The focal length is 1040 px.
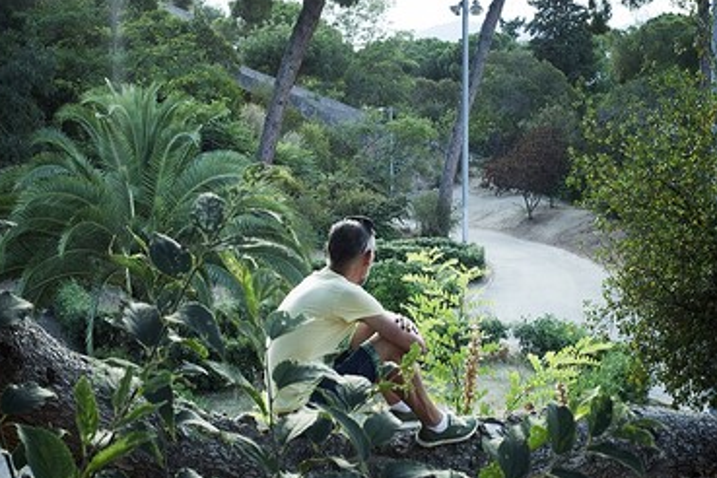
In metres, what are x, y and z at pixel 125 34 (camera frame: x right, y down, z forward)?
(-4.57, -4.02, 20.67)

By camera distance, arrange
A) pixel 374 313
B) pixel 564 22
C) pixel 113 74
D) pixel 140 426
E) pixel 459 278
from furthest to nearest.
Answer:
pixel 564 22 → pixel 113 74 → pixel 459 278 → pixel 374 313 → pixel 140 426

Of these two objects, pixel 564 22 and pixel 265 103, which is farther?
pixel 564 22

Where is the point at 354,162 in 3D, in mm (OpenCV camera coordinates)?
(-95, -1907, 26081)

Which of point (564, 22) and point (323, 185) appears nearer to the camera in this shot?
point (323, 185)

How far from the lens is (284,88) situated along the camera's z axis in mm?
18014

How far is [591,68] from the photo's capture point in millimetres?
33672

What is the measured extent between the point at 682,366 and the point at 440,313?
82.6 inches

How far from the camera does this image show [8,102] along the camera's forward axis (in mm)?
18487

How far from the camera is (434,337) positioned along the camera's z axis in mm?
5191

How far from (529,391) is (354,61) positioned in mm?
27939

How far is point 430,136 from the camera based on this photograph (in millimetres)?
26603

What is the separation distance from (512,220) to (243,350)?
19446 mm

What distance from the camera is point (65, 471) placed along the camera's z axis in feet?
2.61

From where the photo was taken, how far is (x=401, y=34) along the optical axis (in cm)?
3615

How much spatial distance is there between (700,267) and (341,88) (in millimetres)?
27035

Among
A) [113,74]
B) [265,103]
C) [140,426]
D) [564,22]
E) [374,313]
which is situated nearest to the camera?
[140,426]

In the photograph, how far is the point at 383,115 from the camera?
99.0 feet

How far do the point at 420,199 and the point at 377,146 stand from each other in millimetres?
2092

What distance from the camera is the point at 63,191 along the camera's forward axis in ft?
34.7

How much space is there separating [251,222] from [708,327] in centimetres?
608

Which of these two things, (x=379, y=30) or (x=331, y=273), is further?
(x=379, y=30)

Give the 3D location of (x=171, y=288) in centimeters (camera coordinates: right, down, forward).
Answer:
(-22, 6, 126)
